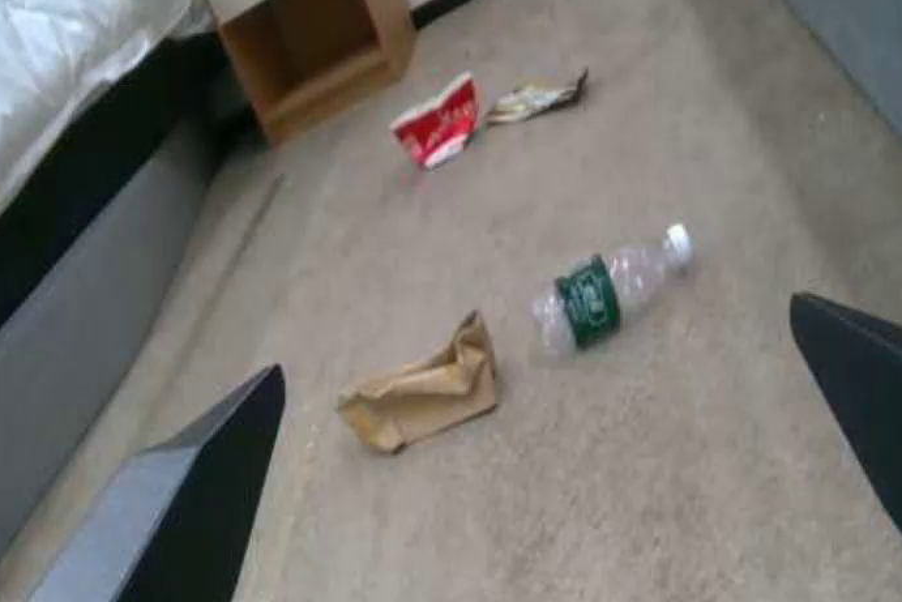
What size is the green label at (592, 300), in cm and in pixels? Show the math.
Real size ~ 5.1 cm
Opposite edges: (565, 310), (614, 293)
Apparent size = sqrt((614 - 565)**2 + (310 - 293)**2) = 52 px
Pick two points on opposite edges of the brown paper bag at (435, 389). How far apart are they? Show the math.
Real size ~ 16.3 cm
Opposite edges: (361, 438), (493, 353)
Apparent size = sqrt((493 - 361)**2 + (438 - 353)**2) = 157 px
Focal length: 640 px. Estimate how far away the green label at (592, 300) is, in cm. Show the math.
Distance from the camera = focal length * real size / apparent size = 640 * 5.1 / 52 = 62.8 cm
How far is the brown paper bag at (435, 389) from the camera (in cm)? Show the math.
Distance from the camera = focal length * real size / apparent size = 640 * 16.3 / 157 = 66.4 cm
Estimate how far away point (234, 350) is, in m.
1.012
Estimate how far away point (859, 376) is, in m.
0.107
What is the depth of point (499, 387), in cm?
68.5
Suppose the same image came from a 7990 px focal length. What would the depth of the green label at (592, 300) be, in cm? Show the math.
Distance from the camera = focal length * real size / apparent size = 7990 * 5.1 / 52 = 783.6 cm
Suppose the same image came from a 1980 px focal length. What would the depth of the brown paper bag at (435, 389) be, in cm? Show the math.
Distance from the camera = focal length * real size / apparent size = 1980 * 16.3 / 157 = 205.6 cm
